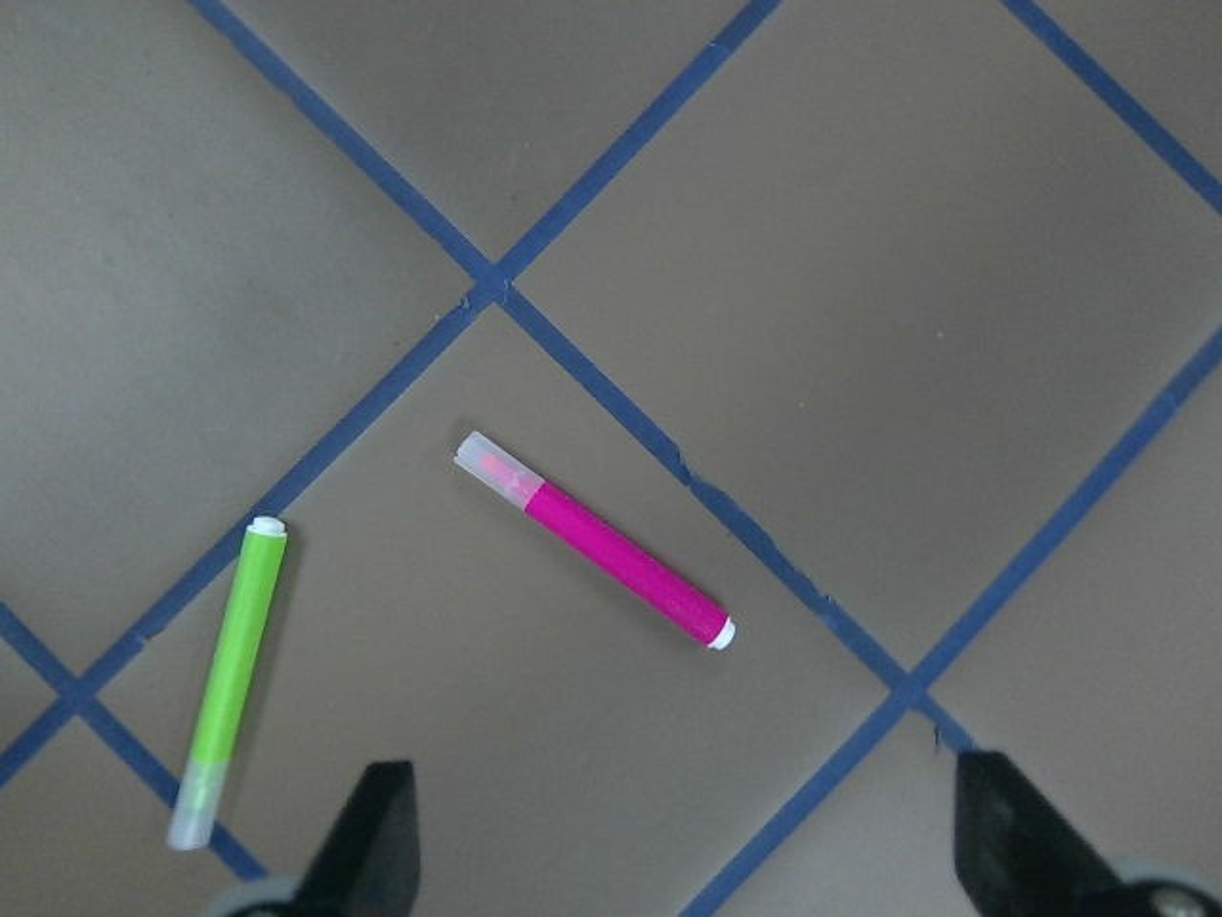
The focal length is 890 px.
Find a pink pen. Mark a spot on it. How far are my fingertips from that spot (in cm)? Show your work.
Where the fingertips would meet: pixel (680, 778), depth ≈ 16.0 cm
Pink pen: pixel (482, 457), depth ≈ 36.1 cm
Ahead = object depth - fingertip depth = 36.1 - 16.0 = 20.1 cm
Right of the fingertips ≈ -6.6 cm
Down from the fingertips ≈ -5.8 cm
Straight-line distance = √(ahead² + right² + down²) = √(20.1² + (-6.6)² + (-5.8)²) = 21.9 cm
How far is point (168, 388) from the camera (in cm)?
36.5
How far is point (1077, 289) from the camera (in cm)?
37.0
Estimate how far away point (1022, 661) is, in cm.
36.6
